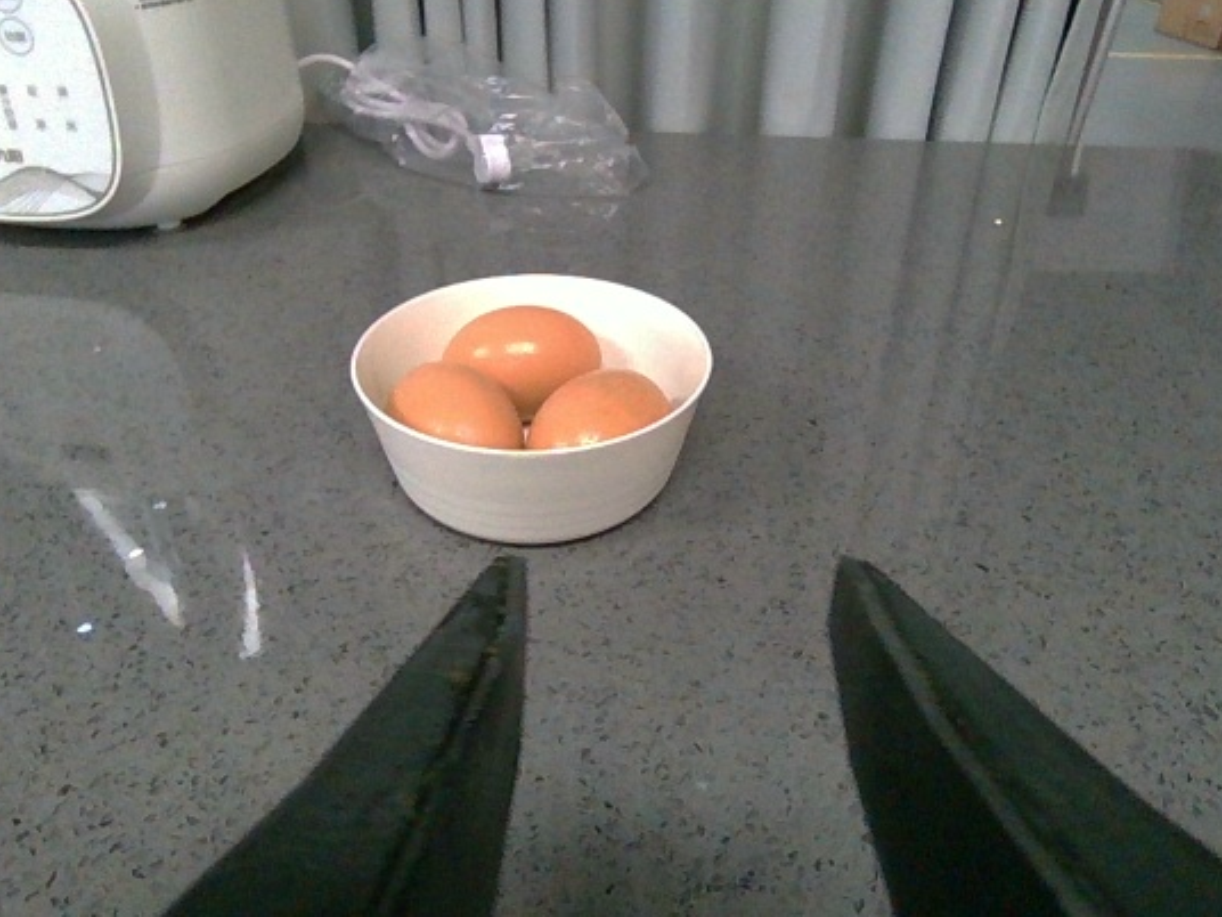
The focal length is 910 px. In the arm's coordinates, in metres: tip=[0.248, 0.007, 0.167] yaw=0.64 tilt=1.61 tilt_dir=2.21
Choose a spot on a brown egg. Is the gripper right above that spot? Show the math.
Brown egg: at (447, 402)
Spot straight below the gripper: below the image
Error right in the image ≈ -0.054 m
Error up in the image ≈ 0.170 m
Image right, in the arm's axes = (cos(yaw), sin(yaw)) = (cos(0.64), sin(0.64)) = (0.802, 0.597)
Image up, in the arm's axes = (-sin(yaw), cos(yaw)) = (-0.597, 0.802)
Move = error right × image right + error up × image up = -0.054 × (0.802, 0.597) + 0.170 × (-0.597, 0.802) = (-0.145, 0.104) m
Target = tip + move = (0.248, 0.007) + (-0.145, 0.104) = (0.103, 0.111) m
Length of the move = √((-0.145)² + 0.104²) = 0.178 m
Lined up (within 0.02 m)? 0.178 ≥ 0.02, so no
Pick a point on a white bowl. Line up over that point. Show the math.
White bowl: at (534, 496)
Spot straight below the gripper: below the image
Error right in the image ≈ -0.026 m
Error up in the image ≈ 0.144 m
Image right, in the arm's axes = (cos(yaw), sin(yaw)) = (cos(0.64), sin(0.64)) = (0.802, 0.597)
Image up, in the arm's axes = (-sin(yaw), cos(yaw)) = (-0.597, 0.802)
Move = error right × image right + error up × image up = -0.026 × (0.802, 0.597) + 0.144 × (-0.597, 0.802) = (-0.107, 0.100) m
Target = tip + move = (0.248, 0.007) + (-0.107, 0.100) = (0.141, 0.107) m
Length of the move = √((-0.107)² + 0.100²) = 0.146 m
Lined up before moving (within 0.02 m)? 0.146 ≥ 0.02, so no
